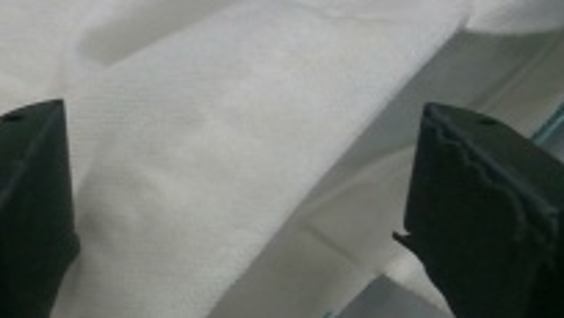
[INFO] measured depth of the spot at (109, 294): 10 cm
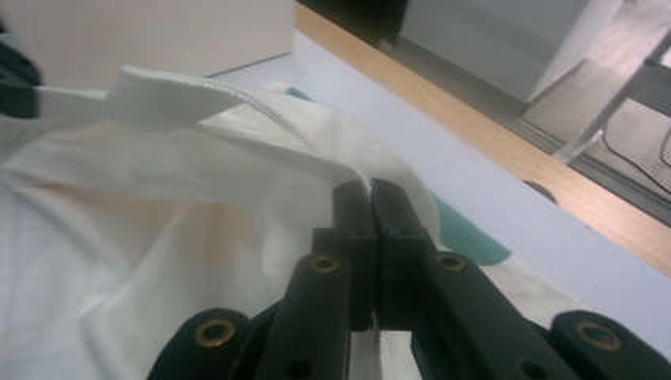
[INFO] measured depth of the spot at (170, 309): 20 cm
